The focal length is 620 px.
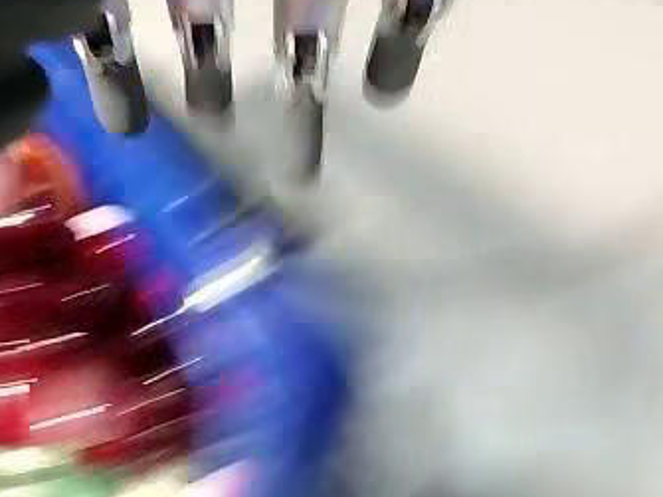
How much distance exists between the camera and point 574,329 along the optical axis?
0.570m

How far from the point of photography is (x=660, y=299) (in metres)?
0.577

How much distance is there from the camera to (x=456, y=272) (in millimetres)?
609

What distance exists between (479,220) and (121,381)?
405 millimetres

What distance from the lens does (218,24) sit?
148mm

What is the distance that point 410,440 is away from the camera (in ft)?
1.726

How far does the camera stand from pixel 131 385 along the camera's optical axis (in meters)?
0.332

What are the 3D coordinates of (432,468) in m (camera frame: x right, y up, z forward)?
(0.079, -0.176, 0.514)

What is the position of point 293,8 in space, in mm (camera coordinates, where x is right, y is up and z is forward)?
(-9, 58, 153)

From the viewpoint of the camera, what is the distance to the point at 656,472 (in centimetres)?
50.8

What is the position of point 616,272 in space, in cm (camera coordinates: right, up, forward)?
(24.9, -2.2, 59.5)

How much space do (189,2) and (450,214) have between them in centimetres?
51.7

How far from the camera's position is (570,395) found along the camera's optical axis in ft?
1.772

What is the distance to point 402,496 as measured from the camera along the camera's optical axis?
50.3 centimetres

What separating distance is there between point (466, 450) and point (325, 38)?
0.432 metres
